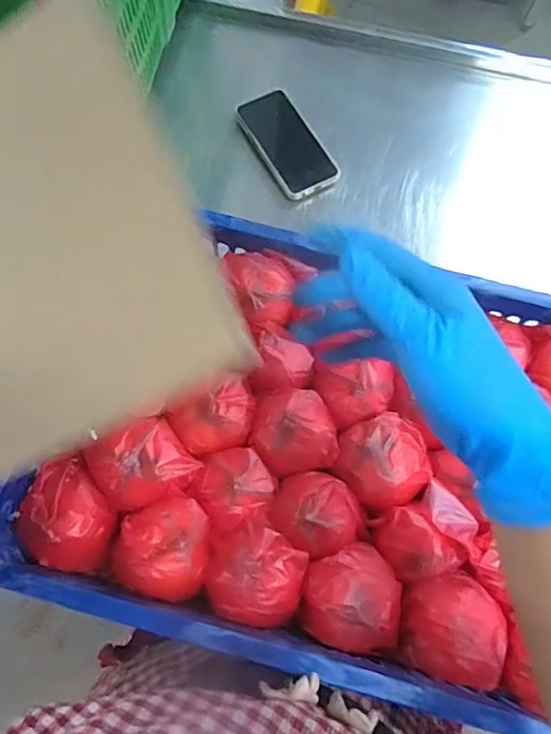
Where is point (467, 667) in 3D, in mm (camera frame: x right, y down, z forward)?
(140, 219, 379)

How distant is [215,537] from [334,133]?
55.3 centimetres

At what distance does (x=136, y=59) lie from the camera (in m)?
0.62

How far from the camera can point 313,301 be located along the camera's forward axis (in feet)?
1.00

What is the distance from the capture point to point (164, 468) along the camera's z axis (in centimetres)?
40.5

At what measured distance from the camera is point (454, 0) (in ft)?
6.06

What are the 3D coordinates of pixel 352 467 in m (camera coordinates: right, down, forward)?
(0.063, 0.082, 0.423)

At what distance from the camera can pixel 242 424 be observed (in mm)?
431

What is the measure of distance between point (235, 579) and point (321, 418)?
0.469ft

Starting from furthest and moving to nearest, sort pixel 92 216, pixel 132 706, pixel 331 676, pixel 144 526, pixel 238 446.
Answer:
pixel 92 216 > pixel 238 446 > pixel 144 526 > pixel 331 676 > pixel 132 706

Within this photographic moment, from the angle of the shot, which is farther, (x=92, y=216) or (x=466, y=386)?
(x=92, y=216)

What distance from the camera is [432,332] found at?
0.23 m

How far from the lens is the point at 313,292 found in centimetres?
30.7

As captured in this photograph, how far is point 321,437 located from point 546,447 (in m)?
0.22

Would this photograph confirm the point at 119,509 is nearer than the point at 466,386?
No

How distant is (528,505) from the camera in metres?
0.23

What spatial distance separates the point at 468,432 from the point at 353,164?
546mm

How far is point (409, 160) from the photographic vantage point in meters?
0.70

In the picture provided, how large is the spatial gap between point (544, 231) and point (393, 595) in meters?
0.71

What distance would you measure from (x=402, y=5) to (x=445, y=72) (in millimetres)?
1440

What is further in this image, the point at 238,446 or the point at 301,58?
the point at 301,58

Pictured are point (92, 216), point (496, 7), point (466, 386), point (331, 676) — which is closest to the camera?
point (466, 386)

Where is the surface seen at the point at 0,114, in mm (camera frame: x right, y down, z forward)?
(-207, -190, 391)
